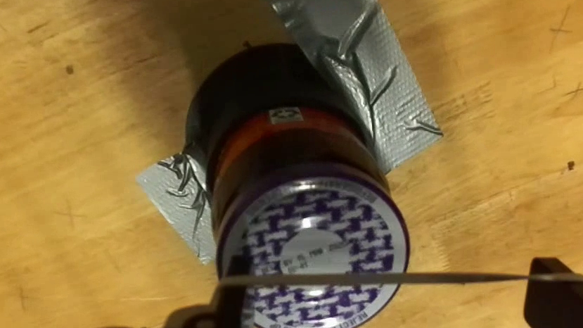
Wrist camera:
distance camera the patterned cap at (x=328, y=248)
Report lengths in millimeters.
~177 mm.
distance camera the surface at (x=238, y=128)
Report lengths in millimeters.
~219 mm.
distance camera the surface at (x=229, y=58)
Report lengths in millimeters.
~274 mm.
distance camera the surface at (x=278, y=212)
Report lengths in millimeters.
~169 mm.
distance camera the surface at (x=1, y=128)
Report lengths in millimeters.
~277 mm.
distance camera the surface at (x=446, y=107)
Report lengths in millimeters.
~295 mm.
